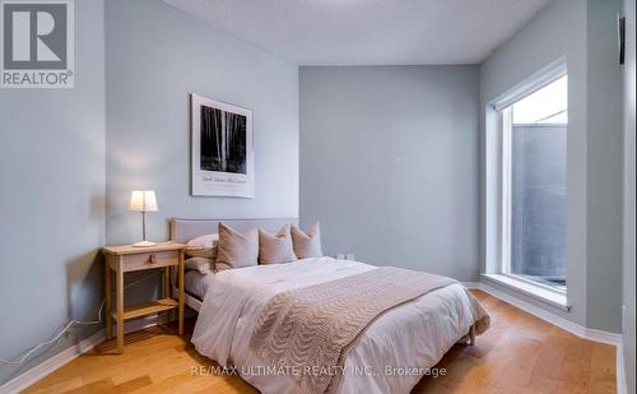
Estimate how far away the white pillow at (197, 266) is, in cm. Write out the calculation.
Endpoints: (184, 263), (214, 268)
Actual span ≈ 25.4 cm
Span in pixels = √((214 − 184)² + (268 − 263)²) = 30 px
Focal length ≈ 310 px
Distance from the camera = focal length × actual span ÷ span in pixels = 310 × 25.4 ÷ 30 = 262.5 cm
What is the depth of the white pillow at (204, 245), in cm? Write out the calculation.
Endpoints: (187, 245), (216, 245)
Actual span ≈ 25.9 cm
Span in pixels = 216 − 187 = 29 px
Distance from the camera = focal length × actual span ÷ span in pixels = 310 × 25.9 ÷ 29 = 276.9 cm
